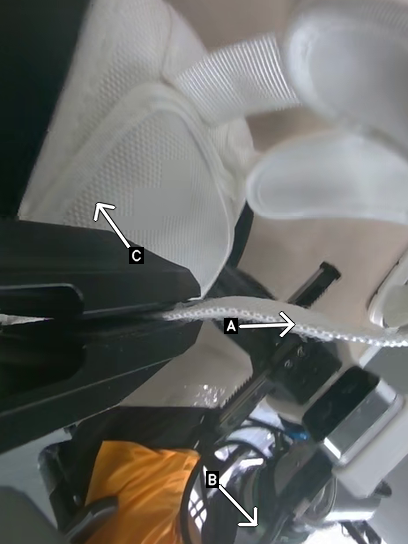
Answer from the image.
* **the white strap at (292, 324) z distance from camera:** 0.077 meters
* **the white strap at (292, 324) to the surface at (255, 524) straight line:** 0.262 meters
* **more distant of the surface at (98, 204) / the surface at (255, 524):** the surface at (255, 524)
